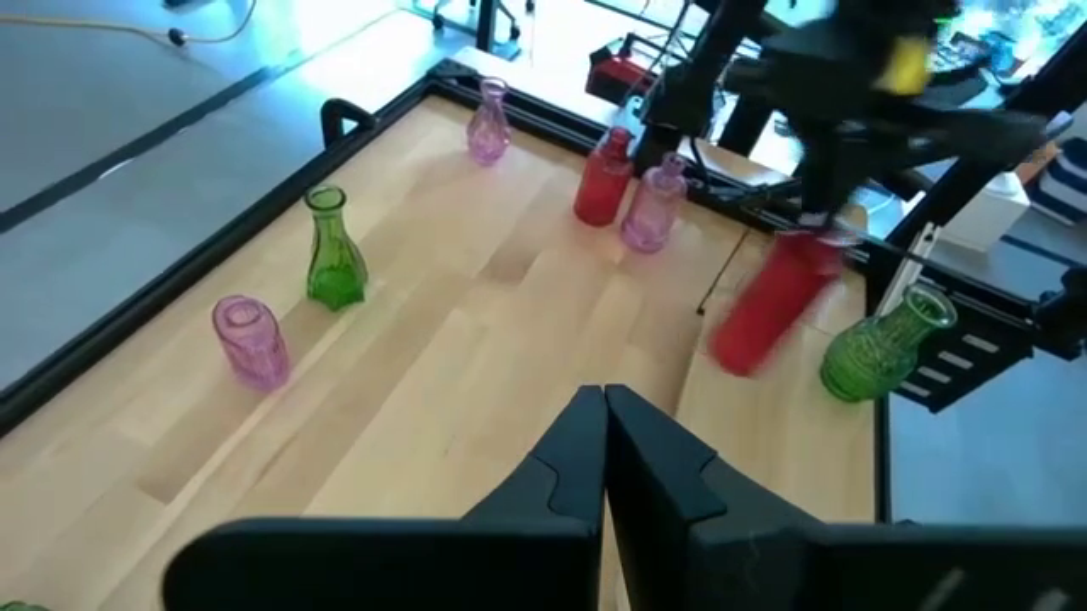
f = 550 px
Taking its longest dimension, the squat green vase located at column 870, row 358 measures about 5.4 in.
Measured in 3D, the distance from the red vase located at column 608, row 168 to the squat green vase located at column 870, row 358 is 14.4 in.
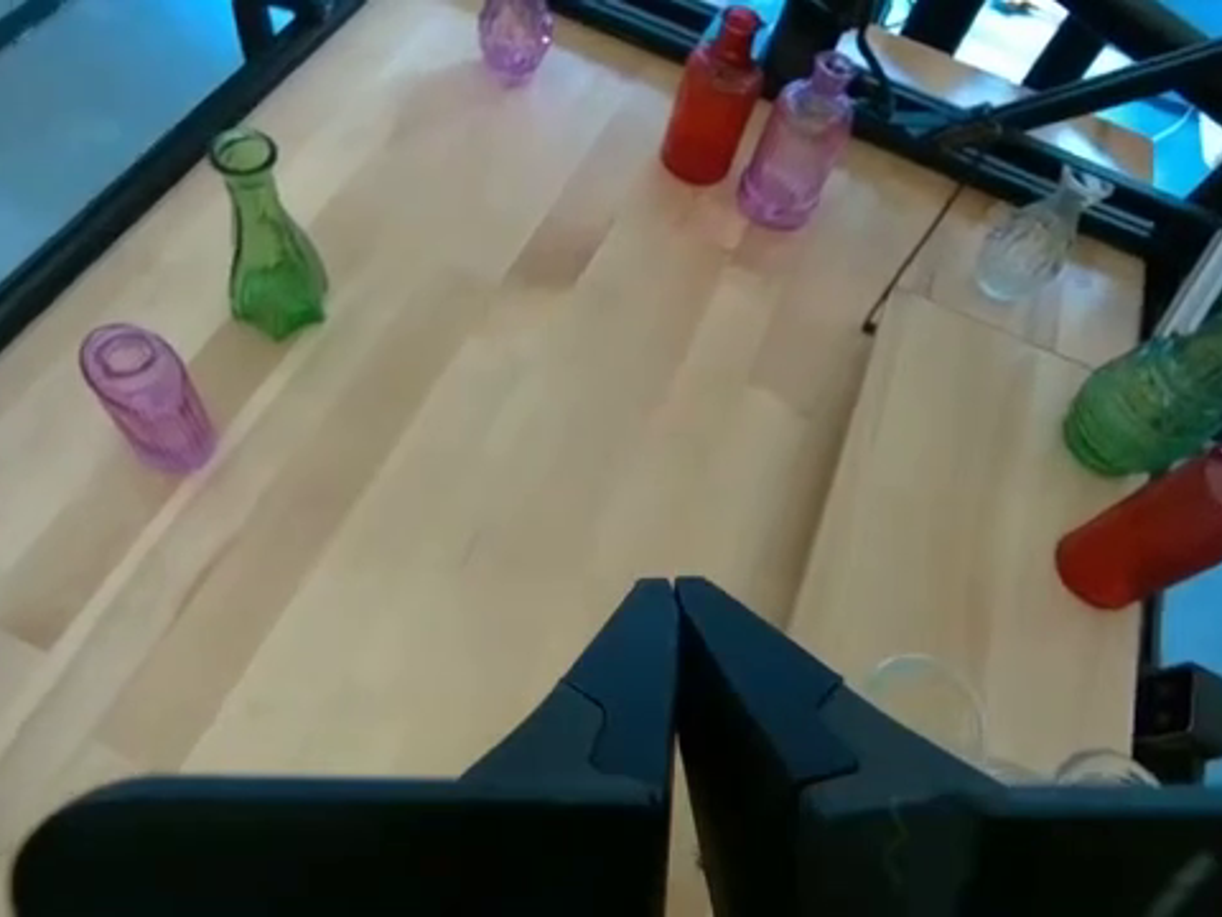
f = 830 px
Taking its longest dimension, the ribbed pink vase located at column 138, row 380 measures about 3.6 in.
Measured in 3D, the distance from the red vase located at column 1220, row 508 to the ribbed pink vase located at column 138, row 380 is 21.6 in.
